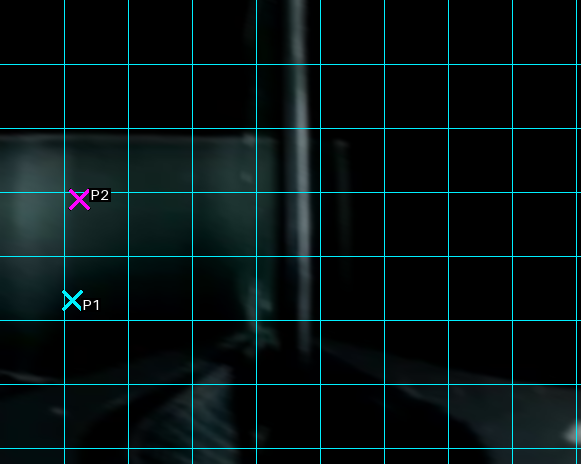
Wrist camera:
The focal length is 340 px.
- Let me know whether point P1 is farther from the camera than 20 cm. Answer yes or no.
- yes
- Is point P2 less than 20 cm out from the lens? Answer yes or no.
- no
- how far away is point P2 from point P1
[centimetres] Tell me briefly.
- Roughly 10.4 cm.
